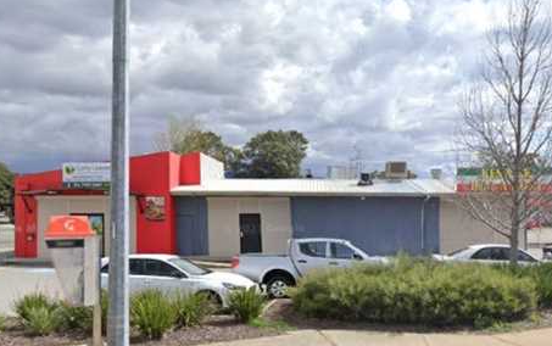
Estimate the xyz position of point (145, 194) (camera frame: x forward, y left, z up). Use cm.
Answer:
(2594, 584, -101)

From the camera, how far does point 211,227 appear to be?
2632cm

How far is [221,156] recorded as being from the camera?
66767mm

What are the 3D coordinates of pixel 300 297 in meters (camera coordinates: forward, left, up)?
(9.63, -0.43, -2.17)

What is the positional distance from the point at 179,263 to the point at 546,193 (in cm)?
821

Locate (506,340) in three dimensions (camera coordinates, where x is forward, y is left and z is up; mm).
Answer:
(7832, -3341, -2433)

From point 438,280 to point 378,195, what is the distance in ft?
56.8

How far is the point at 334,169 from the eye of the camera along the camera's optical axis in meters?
32.4

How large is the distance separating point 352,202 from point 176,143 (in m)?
29.2

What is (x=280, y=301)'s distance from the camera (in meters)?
11.1

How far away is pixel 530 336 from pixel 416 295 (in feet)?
5.84

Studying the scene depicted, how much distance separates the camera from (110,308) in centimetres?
568

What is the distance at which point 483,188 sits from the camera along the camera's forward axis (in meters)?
14.1

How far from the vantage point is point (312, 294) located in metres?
9.49

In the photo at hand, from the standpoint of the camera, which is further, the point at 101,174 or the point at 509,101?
the point at 101,174

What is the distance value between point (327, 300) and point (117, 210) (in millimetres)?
4582

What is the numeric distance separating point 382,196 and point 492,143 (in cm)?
1412

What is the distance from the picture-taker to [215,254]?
85.7ft

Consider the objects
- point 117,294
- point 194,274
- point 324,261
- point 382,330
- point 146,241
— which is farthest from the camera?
point 146,241

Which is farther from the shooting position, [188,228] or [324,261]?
[188,228]

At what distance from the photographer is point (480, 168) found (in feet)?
47.1

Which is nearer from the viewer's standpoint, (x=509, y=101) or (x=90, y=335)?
(x=90, y=335)

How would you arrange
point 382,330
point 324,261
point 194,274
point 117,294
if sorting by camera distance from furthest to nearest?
point 324,261 > point 194,274 > point 382,330 > point 117,294
